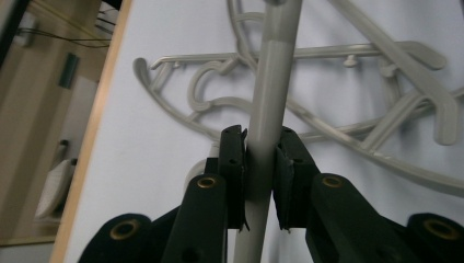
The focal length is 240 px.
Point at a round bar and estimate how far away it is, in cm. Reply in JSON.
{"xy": [274, 82], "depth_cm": 8.9}
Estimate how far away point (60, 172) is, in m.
1.608
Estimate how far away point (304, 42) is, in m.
0.239
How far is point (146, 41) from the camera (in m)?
0.427
